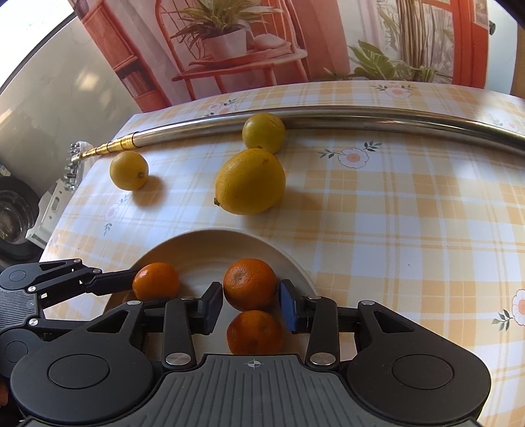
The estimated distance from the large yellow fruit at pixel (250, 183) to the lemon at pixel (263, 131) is 8 cm.
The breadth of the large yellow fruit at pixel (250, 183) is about 6 cm.
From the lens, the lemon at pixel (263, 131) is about 24 cm away.
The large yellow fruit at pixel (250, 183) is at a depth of 19 cm.
